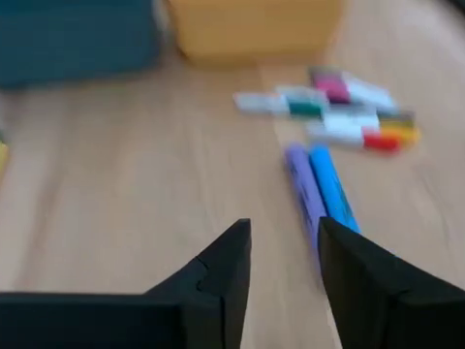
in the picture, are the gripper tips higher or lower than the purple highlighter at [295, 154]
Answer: lower
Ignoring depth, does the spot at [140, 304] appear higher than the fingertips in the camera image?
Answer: no
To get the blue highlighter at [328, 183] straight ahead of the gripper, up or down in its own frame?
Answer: down
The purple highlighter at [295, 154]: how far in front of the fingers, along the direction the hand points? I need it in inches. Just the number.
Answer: 5.9
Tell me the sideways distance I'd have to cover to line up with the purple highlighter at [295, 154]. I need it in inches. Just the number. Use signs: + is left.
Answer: -1.0
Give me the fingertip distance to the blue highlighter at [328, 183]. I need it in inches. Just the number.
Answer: 5.5
